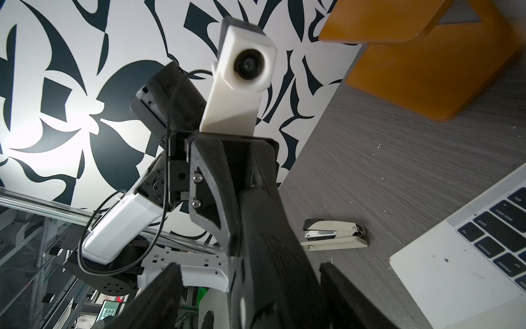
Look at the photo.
Tell me whether the laptop at (461, 269) is left or right of the end effector. Reply in plain English.
Answer:
To bring the tool in line with the laptop at (461, 269), nudge it right.
Report the distance the laptop at (461, 269) lies ahead of the fingertips along the gripper's heading. Reply in plain English.
Answer:
Depth-wise, along the approach, the laptop at (461, 269) lies in front of the fingers by 8.4 cm.
